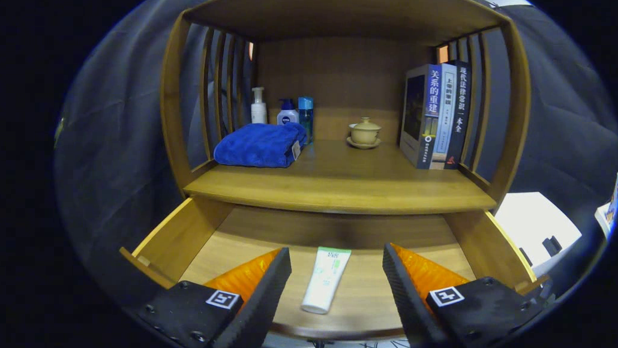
### If you measured from the camera, would the folded blue towel seen at (259, 144) or the saucer seen at (363, 146) be closer?
[a] the saucer
[b] the folded blue towel
[b]

### Give the depth of the cabinet seen at (338, 186) relative to the camera.
[a] 24.6 inches
[b] 46.2 inches
[c] 13.1 inches
[c]

### What is the distance between the camera and the point at (489, 268)?
[a] 4.4 inches
[b] 6.9 inches
[b]

### Estimate the camera's range to the point at (322, 115).
[a] 11.6 inches
[b] 23.5 inches
[b]

### Which of the point at (202, 278) and the point at (243, 154) is at the greater distance from the camera?
[a] the point at (202, 278)
[b] the point at (243, 154)
[b]

### What distance separates the point at (296, 147) from the camera?
[a] 8.6 inches
[b] 37.8 inches
[c] 18.0 inches
[d] 4.1 inches
[c]

### What distance separates the cabinet seen at (338, 186) from the point at (243, 154)?
[a] 15.2 inches
[b] 4.8 inches
[c] 27.2 inches
[d] 8.5 inches
[d]

